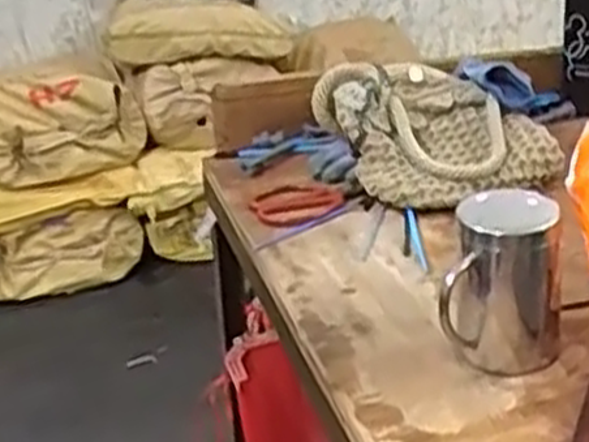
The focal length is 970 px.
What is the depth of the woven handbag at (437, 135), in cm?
109.1
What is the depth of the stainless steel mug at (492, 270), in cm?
73.4
